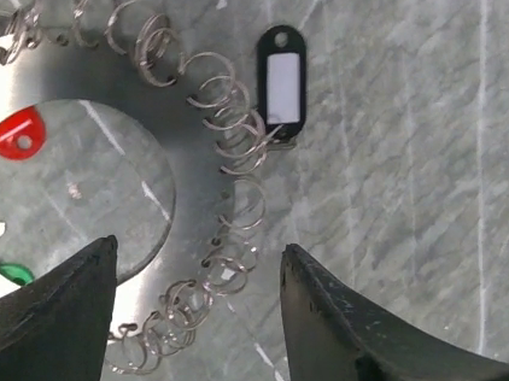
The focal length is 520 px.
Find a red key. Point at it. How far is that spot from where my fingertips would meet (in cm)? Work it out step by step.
Where the fingertips would meet: at (198, 251), depth ≈ 14.9 cm
Red key: at (16, 138), depth ≈ 20.8 cm
Ahead = object depth - fingertip depth = 20.8 - 14.9 = 5.9 cm
Right of the fingertips ≈ -7.5 cm
Down from the fingertips ≈ -3.8 cm
Straight-line distance = sqrt(ahead^2 + right^2 + down^2) = sqrt(5.9^2 + (-7.5)^2 + (-3.8)^2) = 10.3 cm
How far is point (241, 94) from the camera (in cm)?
22.6
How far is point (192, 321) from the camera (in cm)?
25.2
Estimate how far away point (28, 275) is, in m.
0.225
